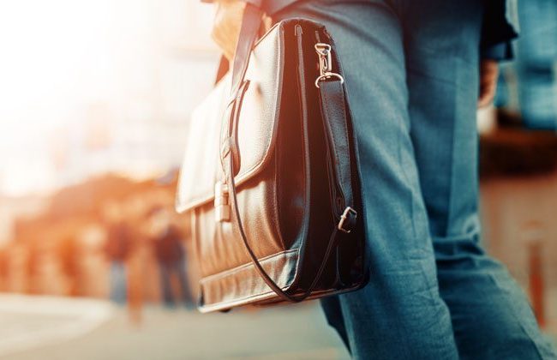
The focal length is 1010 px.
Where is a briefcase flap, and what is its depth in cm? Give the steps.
Location: (248, 126)
Edge pixels: (182, 212), (282, 27)
Size in the image = √((282 − 182)² + (212 − 27)²) = 210 px
True size ≈ 25.0 cm
Distance from the camera = focal length × true size ÷ size in the image = 1010 × 25.0 ÷ 210 = 120.2 cm
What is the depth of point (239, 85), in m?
1.22
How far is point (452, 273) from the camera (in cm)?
125.0
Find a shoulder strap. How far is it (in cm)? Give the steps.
Location: (345, 184)
Edge pixels: (275, 292), (342, 87)
Size in the image = √((342 − 275)² + (292 − 87)²) = 216 px
True size ≈ 23.4 cm
Distance from the camera = focal length × true size ÷ size in the image = 1010 × 23.4 ÷ 216 = 109.4 cm
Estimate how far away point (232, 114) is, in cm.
121.2
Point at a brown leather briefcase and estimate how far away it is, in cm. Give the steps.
Location: (274, 175)
Edge pixels: (269, 303), (284, 21)
Size in the image = √((284 − 269)² + (303 − 21)²) = 282 px
True size ≈ 32.0 cm
Distance from the camera = focal length × true size ÷ size in the image = 1010 × 32.0 ÷ 282 = 114.6 cm
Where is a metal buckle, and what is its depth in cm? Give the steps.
Location: (326, 63)
Edge pixels: (321, 43), (328, 77)
Size in the image = √((328 − 321)² + (77 − 43)²) = 35 px
True size ≈ 3.8 cm
Distance from the camera = focal length × true size ÷ size in the image = 1010 × 3.8 ÷ 35 = 109.7 cm
